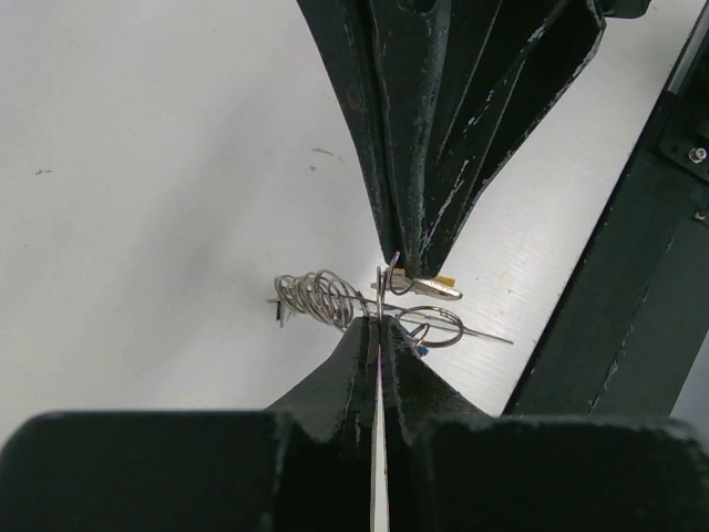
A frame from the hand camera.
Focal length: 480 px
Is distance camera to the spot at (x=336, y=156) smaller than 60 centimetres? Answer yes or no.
yes
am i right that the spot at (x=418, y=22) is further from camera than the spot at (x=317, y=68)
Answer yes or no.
no
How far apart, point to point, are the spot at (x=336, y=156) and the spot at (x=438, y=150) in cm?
29.1
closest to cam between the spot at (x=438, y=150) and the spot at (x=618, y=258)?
spot at (x=438, y=150)
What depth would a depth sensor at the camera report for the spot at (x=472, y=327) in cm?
39.1
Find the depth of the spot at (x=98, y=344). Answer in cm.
37.6
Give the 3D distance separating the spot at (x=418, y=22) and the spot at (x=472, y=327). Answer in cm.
33.0
